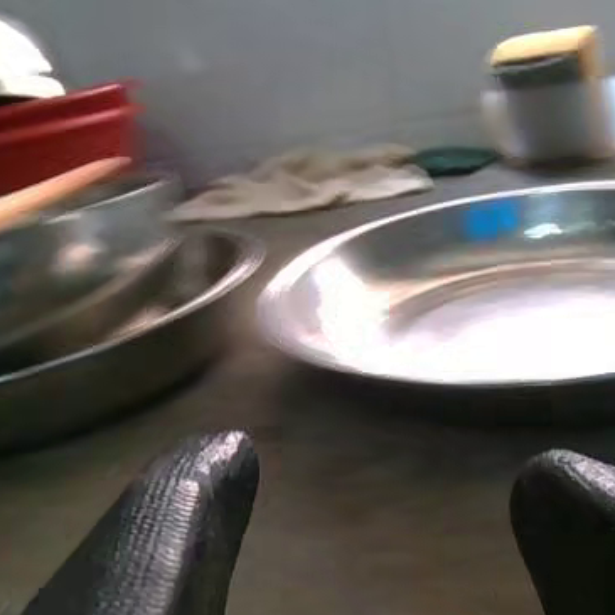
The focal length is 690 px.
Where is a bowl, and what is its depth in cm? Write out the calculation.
Location: (588, 120)
Edge pixels: (578, 80), (585, 159)
Size in pixels = √((585 − 578)² + (159 − 80)²) = 79 px
Actual size ≈ 5.5 cm
Depth = focal length × actual size ÷ size in pixels = 690 × 5.5 ÷ 79 = 48.0 cm
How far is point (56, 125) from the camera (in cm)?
47.6
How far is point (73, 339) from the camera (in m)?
0.217
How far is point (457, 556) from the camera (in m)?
0.144
